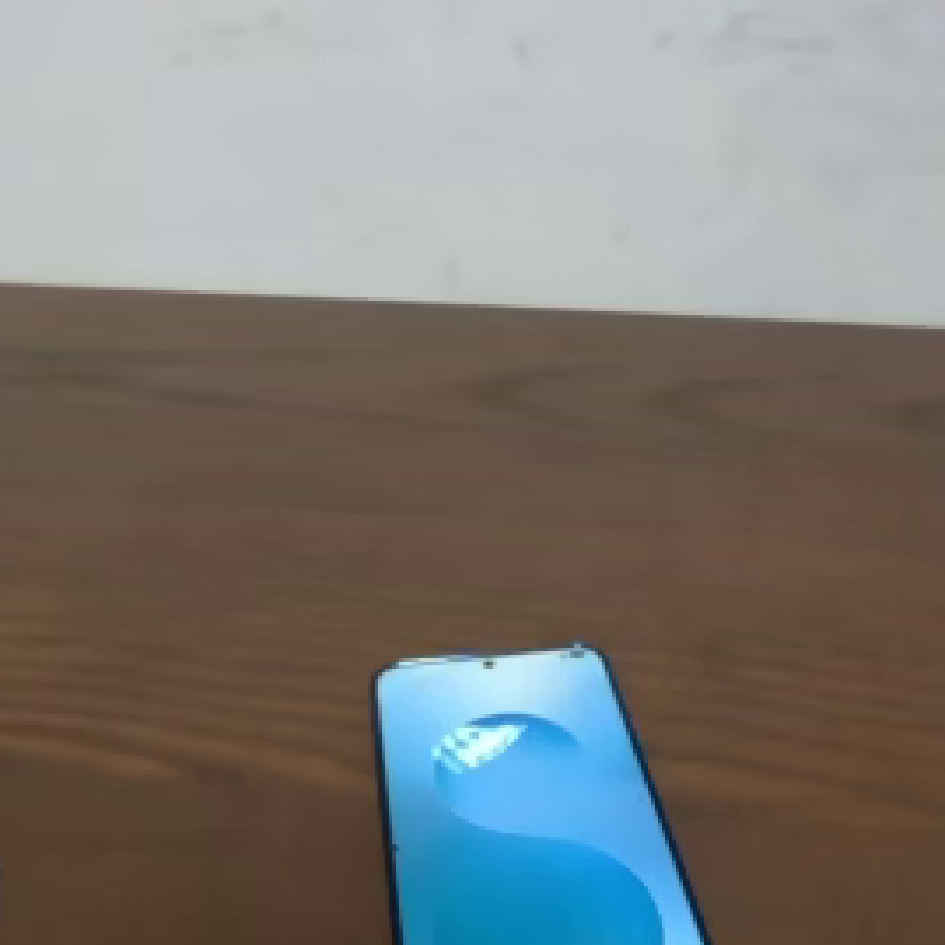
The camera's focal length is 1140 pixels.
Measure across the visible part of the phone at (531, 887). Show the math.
Actual span ≈ 7.3 cm
Edge pixels: (394, 901), (679, 874)
Span in pixels = √((679 - 394)² + (901 - 874)²) = 286 px
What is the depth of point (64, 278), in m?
0.63
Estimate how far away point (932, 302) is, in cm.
60.0
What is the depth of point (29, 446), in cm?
48.2
